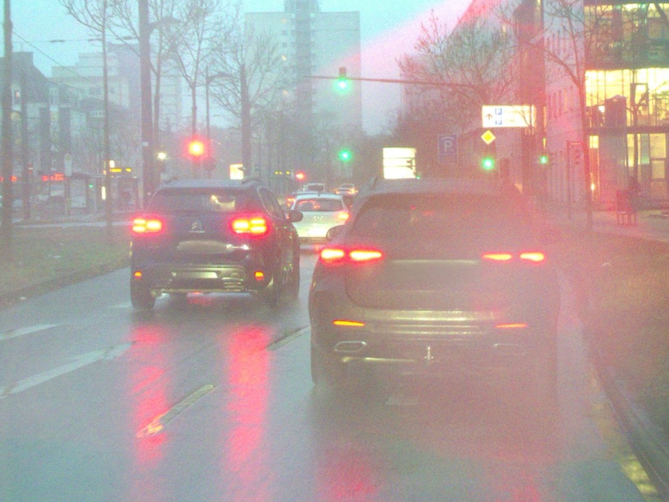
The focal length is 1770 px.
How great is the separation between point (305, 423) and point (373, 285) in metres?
1.06

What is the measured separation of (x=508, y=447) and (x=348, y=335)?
4.43 feet

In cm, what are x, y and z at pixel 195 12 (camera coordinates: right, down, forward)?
(-453, -771, 5755)

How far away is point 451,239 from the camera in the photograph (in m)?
12.3

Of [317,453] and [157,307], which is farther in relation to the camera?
[157,307]

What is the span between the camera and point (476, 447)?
39.9 ft

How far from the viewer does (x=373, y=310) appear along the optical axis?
12.3 meters

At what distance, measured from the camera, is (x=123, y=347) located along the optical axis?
2111cm

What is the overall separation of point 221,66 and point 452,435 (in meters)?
58.3

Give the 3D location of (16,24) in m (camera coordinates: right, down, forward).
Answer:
(-5.50, -3.89, 30.69)

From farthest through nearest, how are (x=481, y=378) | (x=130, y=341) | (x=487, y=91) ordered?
(x=487, y=91)
(x=130, y=341)
(x=481, y=378)

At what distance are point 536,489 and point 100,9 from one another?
3363cm

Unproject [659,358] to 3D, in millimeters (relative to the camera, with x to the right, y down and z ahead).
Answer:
(2455, 804, 13303)

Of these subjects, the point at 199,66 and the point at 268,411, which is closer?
the point at 268,411

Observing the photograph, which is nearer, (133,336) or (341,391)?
(341,391)

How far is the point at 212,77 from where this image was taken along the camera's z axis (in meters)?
69.7

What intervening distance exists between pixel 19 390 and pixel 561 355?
13.5 ft

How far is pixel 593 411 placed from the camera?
39.9 feet

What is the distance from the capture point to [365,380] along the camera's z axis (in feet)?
40.3

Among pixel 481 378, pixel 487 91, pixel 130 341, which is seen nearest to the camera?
pixel 481 378

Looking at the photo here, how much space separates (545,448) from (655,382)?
90cm

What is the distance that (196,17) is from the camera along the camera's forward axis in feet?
186

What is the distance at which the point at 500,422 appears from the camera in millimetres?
12201
